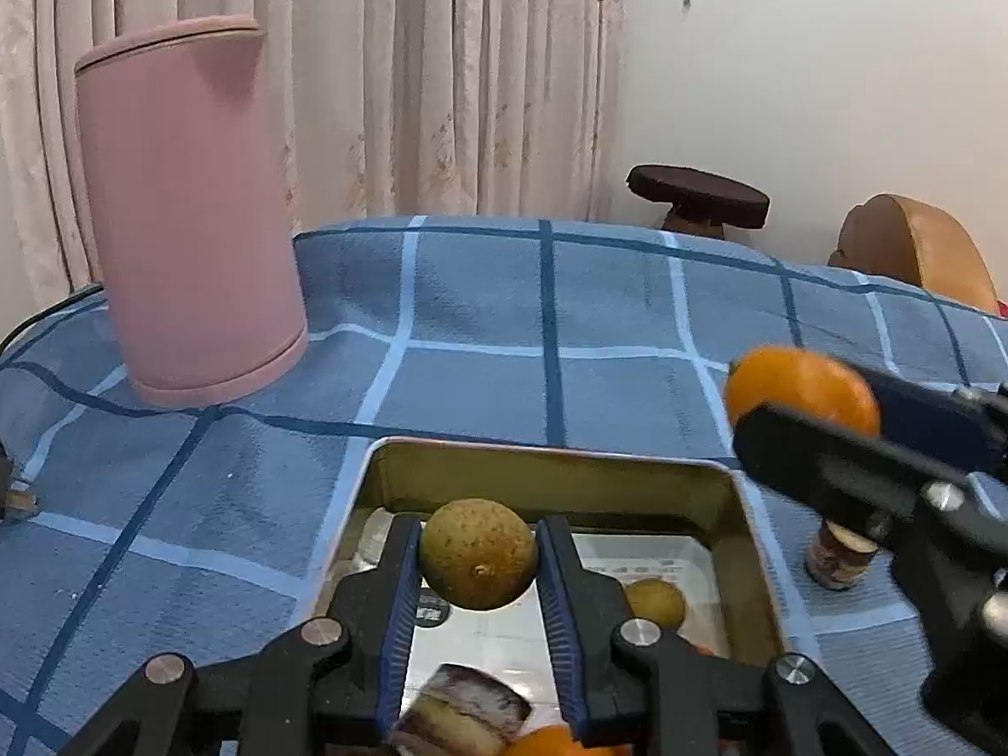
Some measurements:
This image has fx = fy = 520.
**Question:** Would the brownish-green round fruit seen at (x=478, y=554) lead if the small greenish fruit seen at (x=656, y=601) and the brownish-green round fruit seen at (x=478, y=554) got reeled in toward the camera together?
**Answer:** yes

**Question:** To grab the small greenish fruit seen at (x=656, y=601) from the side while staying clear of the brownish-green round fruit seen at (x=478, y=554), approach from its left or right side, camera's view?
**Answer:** right

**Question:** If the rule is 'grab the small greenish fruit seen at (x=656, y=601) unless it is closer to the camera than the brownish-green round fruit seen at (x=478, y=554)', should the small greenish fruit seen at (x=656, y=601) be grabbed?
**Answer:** yes

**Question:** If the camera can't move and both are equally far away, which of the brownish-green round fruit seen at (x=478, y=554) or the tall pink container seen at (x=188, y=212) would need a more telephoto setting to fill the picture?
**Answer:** the brownish-green round fruit

